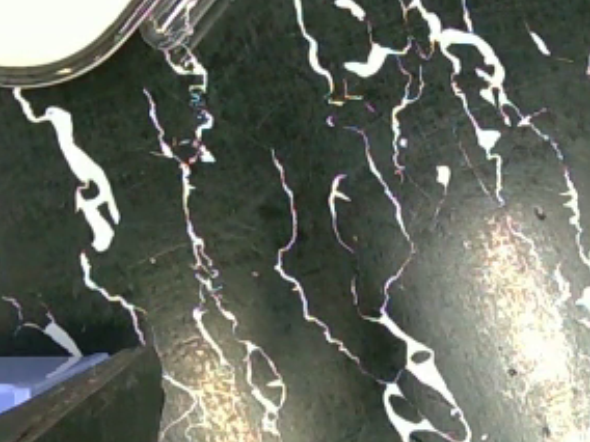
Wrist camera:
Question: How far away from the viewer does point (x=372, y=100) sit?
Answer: 0.291 m

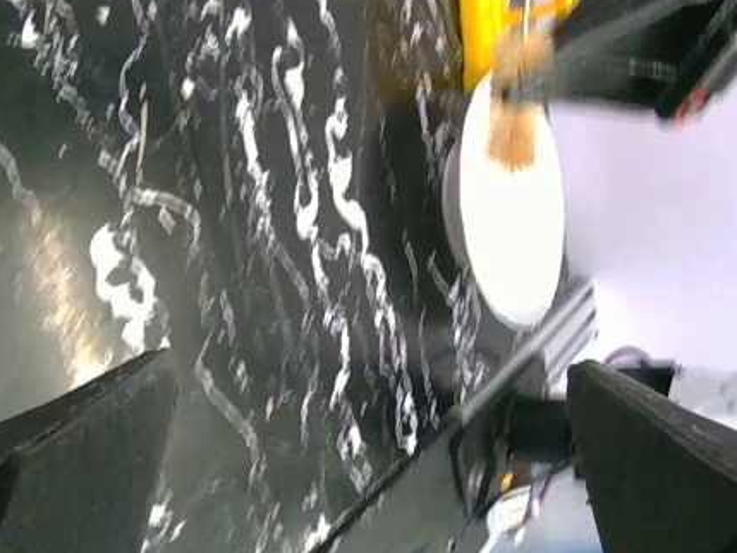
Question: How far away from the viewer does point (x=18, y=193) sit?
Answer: 0.249 m

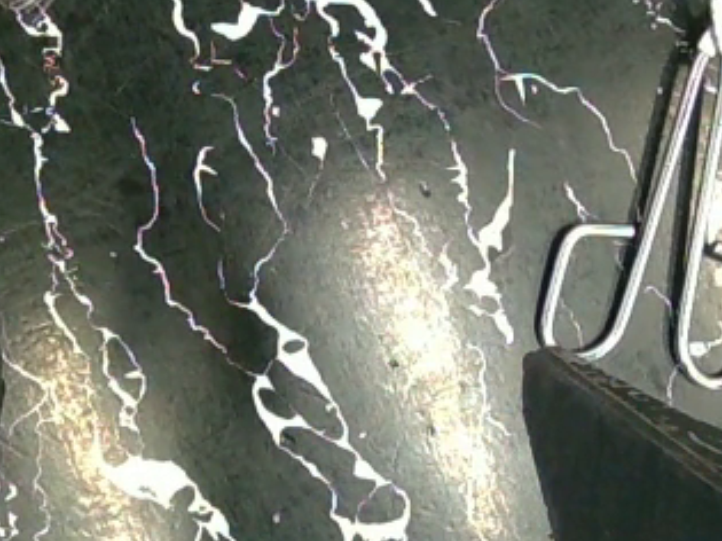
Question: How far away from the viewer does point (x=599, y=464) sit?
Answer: 0.121 m

